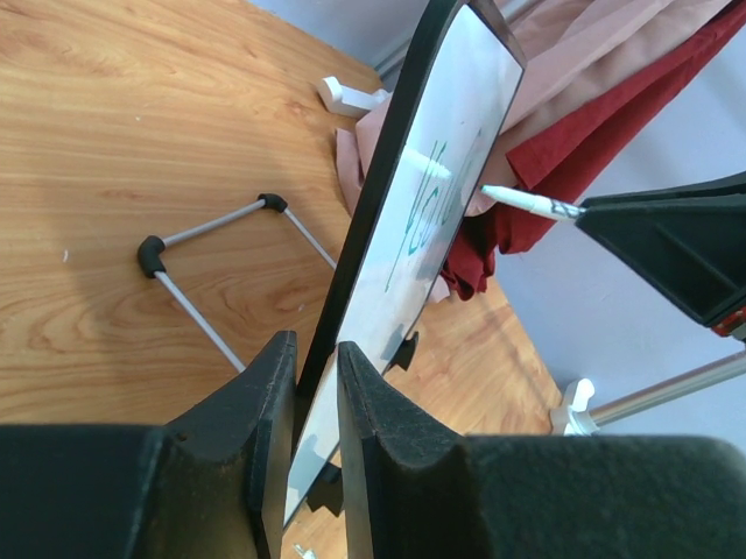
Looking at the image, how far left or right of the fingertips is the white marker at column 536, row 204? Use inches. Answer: 4.7 inches right.
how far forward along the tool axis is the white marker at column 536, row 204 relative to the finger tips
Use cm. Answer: 13.3 centimetres in the pointing direction.
